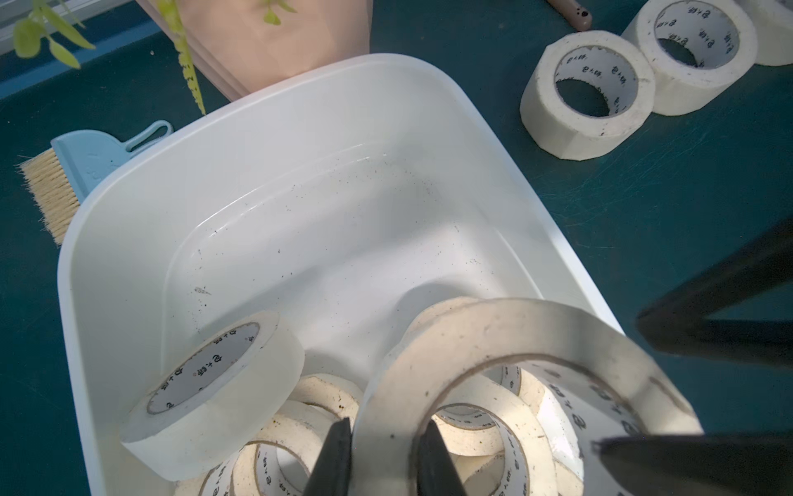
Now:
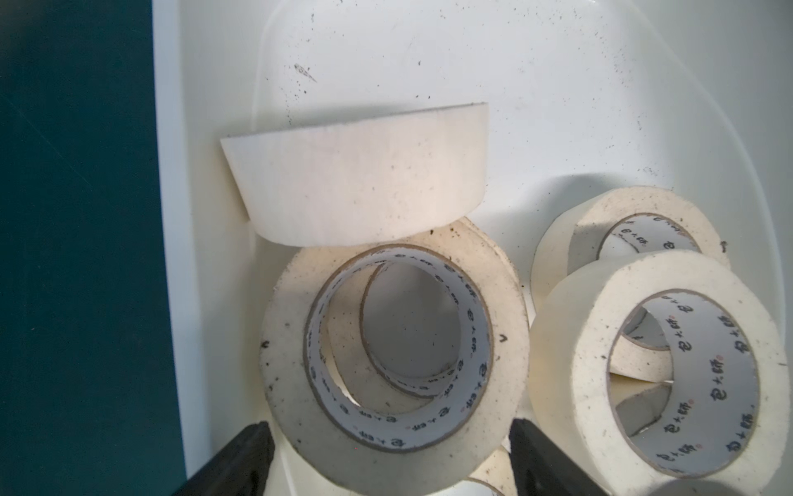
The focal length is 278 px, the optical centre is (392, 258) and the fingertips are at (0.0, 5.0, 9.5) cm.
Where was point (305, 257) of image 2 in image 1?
[182, 485]
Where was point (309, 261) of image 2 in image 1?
[184, 487]
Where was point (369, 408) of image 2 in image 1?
out of view
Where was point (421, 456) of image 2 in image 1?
out of view
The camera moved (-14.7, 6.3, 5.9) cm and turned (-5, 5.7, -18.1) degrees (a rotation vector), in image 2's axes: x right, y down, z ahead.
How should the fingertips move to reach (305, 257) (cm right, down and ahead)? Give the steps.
Same point in image 1: (182, 485)
Lens distortion: small
With the camera's turn undone = (182, 485) rotated by (5, -5.7, 18.1) degrees = (88, 385)
Shift in x = 88 - 305 = -217 px
Pixels from centre = 88 - 392 = -304 px
Depth = (focal length × move right - pixels from centre × move ahead) / shift = (278 × (-14.7) - (-304) × 5.9) / (-217) = (-4086.6 - (-1793.6)) / (-217) = -2293 / (-217) = 10.6 cm
Right of the camera = (x - centre x) × depth / focal length = (305 - 392) × 10.6 / 278 = -3.3 cm
Down from the camera = (y - centre y) × depth / focal length = (257 - 258) × 10.6 / 278 = 0.0 cm
Offset = (right, down, depth) - fingertips = (-3.3, 0.0, 10.6) - (0.0, 5.0, 9.5) = (-3.3, -5.0, 1.1) cm
Between the fingers? no
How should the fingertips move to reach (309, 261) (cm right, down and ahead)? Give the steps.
Same point in image 1: (184, 487)
Lens distortion: small
With the camera's turn undone = (184, 487) rotated by (5, -5.7, 18.1) degrees = (90, 388)
Shift in x = 90 - 309 = -219 px
Pixels from centre = 90 - 392 = -302 px
Depth = (focal length × move right - pixels from centre × move ahead) / shift = (278 × (-14.7) - (-302) × 5.9) / (-219) = (-4086.6 - (-1781.8)) / (-219) = -2304.8 / (-219) = 10.5 cm
Right of the camera = (x - centre x) × depth / focal length = (309 - 392) × 10.5 / 278 = -3.1 cm
Down from the camera = (y - centre y) × depth / focal length = (261 - 258) × 10.5 / 278 = 0.1 cm
Offset = (right, down, depth) - fingertips = (-3.1, 0.1, 10.5) - (0.0, 5.0, 9.5) = (-3.1, -4.9, 1.0) cm
Between the fingers? no
